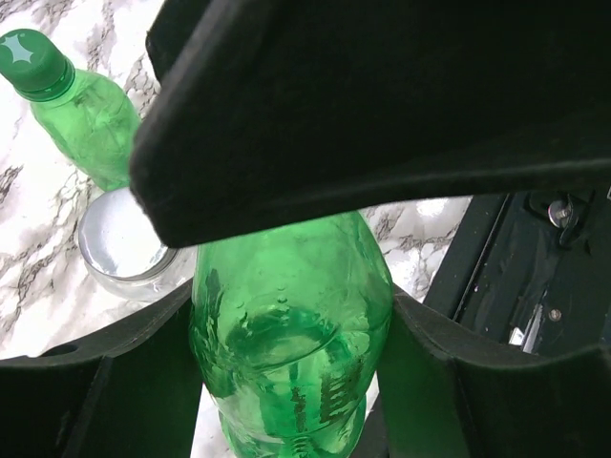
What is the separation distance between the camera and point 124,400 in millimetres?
74

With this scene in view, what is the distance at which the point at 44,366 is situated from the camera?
0.191 feet

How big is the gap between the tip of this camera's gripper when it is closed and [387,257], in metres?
0.210

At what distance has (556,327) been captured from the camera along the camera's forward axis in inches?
13.35

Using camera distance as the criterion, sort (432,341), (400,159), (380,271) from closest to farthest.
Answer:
1. (400,159)
2. (432,341)
3. (380,271)

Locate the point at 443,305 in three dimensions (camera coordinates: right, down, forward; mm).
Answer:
(123, 66, 340)

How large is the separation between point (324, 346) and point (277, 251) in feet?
0.084

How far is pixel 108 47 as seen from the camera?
0.369m

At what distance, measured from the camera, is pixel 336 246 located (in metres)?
0.085

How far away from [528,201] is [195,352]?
0.369 meters

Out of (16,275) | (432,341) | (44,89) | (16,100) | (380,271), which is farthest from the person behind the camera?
(16,100)

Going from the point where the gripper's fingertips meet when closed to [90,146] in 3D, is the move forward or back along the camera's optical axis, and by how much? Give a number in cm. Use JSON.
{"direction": "forward", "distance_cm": 8.6}

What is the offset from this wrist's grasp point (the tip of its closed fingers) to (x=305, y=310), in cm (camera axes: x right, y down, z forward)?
(0.6, -0.2, -6.7)

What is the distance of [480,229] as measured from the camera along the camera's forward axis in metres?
0.360

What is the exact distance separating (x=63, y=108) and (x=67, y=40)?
0.220 meters

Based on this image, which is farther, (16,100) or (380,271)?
(16,100)

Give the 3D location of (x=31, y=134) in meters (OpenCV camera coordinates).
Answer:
(-0.255, -0.092, 0.342)

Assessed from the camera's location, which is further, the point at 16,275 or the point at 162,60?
the point at 16,275

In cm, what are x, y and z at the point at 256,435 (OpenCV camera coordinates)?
(-1.5, 5.8, 10.6)

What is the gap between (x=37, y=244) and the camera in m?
0.319

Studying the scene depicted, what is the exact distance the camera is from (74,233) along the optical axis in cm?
32.4

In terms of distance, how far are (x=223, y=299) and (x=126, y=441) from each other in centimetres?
3.4

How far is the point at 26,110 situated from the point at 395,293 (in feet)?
1.297

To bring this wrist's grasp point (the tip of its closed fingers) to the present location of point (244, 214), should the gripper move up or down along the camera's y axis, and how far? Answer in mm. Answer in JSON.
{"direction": "up", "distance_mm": 21}

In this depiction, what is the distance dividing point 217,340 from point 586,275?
392mm

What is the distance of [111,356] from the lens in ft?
0.234

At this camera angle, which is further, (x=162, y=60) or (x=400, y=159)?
(x=162, y=60)
